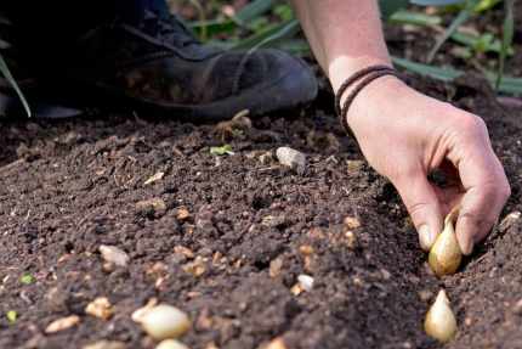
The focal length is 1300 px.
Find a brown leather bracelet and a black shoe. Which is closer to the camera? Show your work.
Brown leather bracelet: pixel (357, 89), depth ≈ 94.5 cm
Black shoe: pixel (177, 73), depth ≈ 112.7 cm
Compare the depths: 94.5 < 112.7
Closer: brown leather bracelet
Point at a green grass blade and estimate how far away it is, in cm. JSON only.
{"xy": [515, 82], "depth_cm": 123.5}
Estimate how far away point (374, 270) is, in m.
0.865
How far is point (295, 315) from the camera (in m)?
0.804
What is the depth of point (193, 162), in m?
0.999
